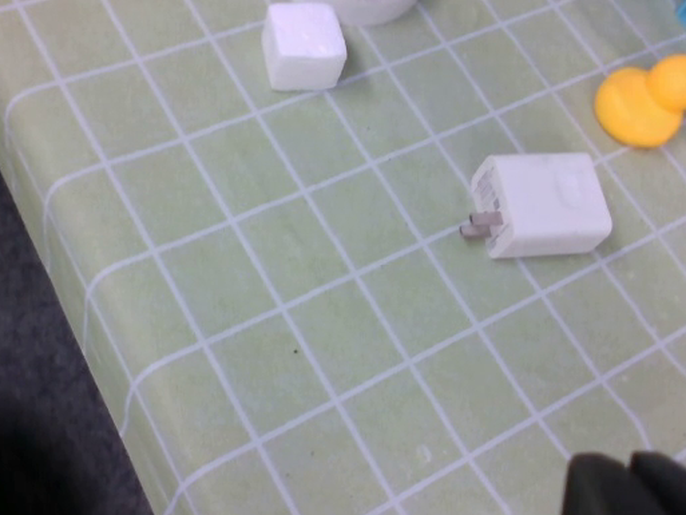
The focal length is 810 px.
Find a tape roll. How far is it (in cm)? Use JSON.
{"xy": [381, 4], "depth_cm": 41.8}
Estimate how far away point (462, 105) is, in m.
0.419
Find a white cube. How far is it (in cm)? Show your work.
Position in the image: (301, 36)
Opposite edges: (304, 3), (304, 90)
Apparent size = 90 - 3 = 87 px
True size: about 4.0 cm
Depth = focal length * true size / apparent size = 810 * 4.0 / 87 = 37.2 cm
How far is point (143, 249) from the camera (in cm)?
35.0
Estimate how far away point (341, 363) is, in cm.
34.9
